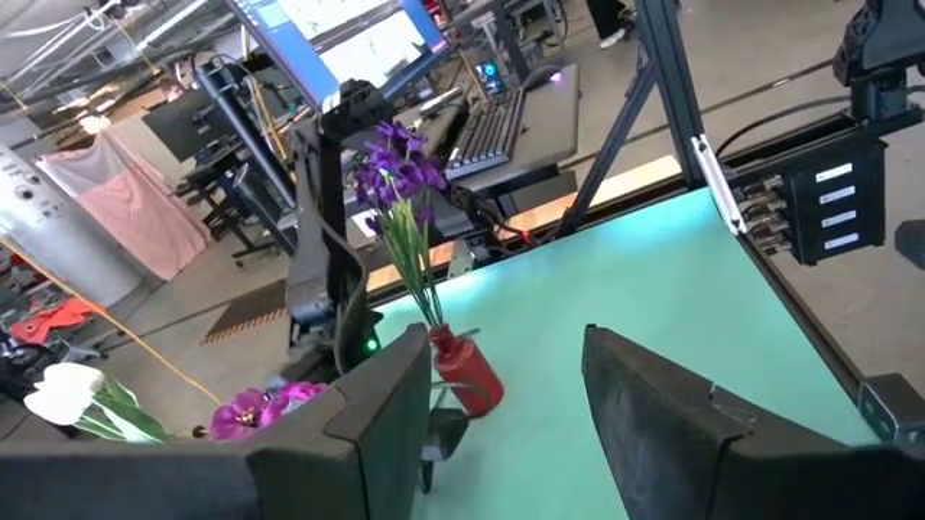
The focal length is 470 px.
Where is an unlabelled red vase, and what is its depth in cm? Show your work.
Pixel: (460, 363)
Edges: (445, 380), (483, 355)
Size in pixels = sqrt((483 - 445)**2 + (380 - 355)**2) = 45 px
True size ~ 5.4 cm
Distance = focal length * true size / size in pixels = 470 * 5.4 / 45 = 56.4 cm
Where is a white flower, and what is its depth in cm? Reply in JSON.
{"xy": [59, 403], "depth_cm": 42.9}
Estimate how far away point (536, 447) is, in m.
0.520
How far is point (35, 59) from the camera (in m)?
4.898
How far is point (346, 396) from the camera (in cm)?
7.1
